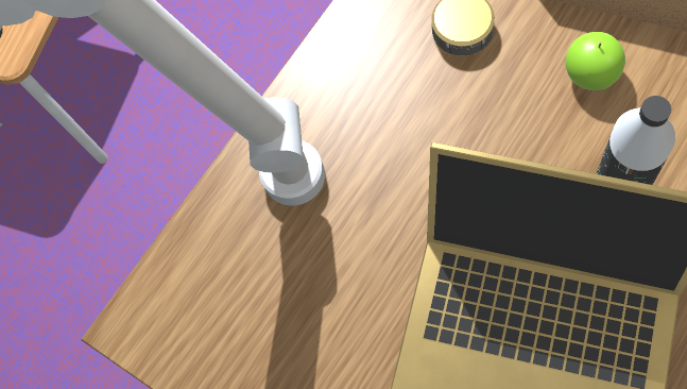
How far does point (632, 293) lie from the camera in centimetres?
101.2

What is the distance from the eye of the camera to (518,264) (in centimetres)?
104.5

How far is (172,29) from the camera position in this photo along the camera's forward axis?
0.789 meters

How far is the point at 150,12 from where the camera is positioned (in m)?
0.758

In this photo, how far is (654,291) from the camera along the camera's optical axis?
3.315ft

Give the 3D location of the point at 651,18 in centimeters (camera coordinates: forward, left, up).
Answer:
(114.5, -41.5, 23.7)

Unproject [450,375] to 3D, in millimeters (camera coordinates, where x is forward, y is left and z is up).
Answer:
(1006, -127, -215)

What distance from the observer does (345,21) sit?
3.992 feet

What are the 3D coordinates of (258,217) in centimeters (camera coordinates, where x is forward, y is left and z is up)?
(112.5, 11.1, -3.0)

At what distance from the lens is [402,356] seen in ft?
3.353

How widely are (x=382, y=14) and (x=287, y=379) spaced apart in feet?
1.720

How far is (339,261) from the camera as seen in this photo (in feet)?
3.571

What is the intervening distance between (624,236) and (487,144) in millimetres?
246

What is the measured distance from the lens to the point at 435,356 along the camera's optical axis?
1.017 metres

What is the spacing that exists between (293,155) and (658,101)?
406 millimetres
